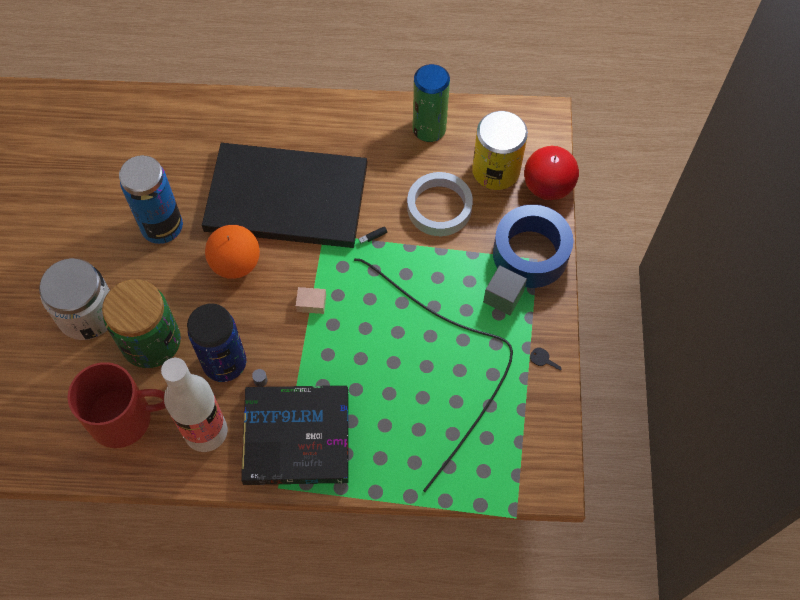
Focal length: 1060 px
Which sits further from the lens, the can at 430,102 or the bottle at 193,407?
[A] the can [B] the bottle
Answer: [A] the can
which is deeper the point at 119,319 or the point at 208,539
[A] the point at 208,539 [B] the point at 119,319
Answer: [A] the point at 208,539
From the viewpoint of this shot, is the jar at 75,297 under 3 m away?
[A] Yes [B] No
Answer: [A] Yes
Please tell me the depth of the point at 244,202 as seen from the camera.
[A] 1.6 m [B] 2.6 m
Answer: [A] 1.6 m
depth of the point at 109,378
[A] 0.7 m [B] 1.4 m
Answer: [B] 1.4 m
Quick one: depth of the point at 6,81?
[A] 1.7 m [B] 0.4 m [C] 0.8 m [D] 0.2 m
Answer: [A] 1.7 m
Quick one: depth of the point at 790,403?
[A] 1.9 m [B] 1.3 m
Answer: [B] 1.3 m
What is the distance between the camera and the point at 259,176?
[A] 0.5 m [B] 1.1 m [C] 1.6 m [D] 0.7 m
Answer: [C] 1.6 m
